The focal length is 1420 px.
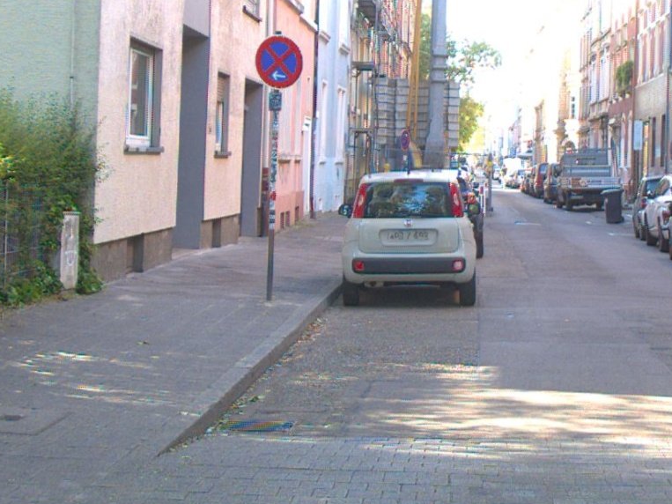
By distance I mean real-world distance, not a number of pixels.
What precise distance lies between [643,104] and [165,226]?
47272 millimetres

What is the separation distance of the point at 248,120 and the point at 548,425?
20.4 m

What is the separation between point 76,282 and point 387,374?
504 centimetres

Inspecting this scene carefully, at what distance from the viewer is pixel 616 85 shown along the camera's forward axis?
7109 cm

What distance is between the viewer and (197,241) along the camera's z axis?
22929 millimetres

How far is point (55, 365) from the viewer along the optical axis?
34.3ft

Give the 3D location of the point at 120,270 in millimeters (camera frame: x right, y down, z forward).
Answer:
(-2564, 195, 17318)

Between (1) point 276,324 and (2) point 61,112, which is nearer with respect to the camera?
(1) point 276,324

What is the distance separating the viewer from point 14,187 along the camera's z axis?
44.7 feet

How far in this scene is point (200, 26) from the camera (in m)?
21.7

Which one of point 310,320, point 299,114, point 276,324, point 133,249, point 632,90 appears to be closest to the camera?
point 276,324

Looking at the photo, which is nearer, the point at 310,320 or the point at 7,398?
the point at 7,398

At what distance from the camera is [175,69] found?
1992cm

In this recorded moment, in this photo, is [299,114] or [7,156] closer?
[7,156]

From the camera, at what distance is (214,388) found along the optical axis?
386 inches

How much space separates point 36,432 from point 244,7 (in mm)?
18407

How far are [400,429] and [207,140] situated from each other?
14.2m

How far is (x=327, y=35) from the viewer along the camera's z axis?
3947 cm

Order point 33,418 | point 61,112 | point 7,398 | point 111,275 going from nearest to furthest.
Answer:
point 33,418
point 7,398
point 61,112
point 111,275

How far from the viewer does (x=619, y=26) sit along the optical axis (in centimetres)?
7479

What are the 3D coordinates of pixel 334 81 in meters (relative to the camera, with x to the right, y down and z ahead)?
(-0.05, -4.82, 42.03)

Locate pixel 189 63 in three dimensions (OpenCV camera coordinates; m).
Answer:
(-2.33, -2.87, 22.73)

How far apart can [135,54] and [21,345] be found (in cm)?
966
